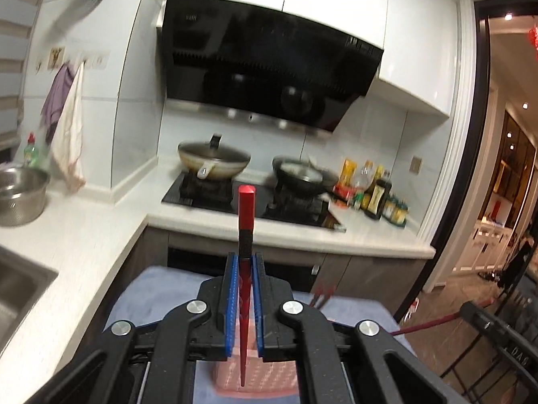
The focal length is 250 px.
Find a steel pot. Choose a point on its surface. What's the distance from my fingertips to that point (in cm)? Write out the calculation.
Where the fingertips would meet: pixel (244, 258), depth ~ 13.1 cm
Steel pot: pixel (214, 161), depth ~ 94.9 cm
Forward = object depth - fingertip depth = 94.9 - 13.1 = 81.8 cm
Right of the fingertips ~ -11.7 cm
Down from the fingertips ~ -16.3 cm
Total distance = sqrt(forward**2 + right**2 + down**2) = sqrt(81.8**2 + (-11.7)**2 + (-16.3)**2) = 84.2 cm
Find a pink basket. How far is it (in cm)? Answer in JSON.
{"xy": [267, 380], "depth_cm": 31.2}
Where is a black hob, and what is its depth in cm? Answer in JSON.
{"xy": [214, 197], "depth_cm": 103.4}
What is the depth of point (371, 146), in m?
1.37
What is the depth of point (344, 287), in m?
0.98
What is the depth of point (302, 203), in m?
1.12
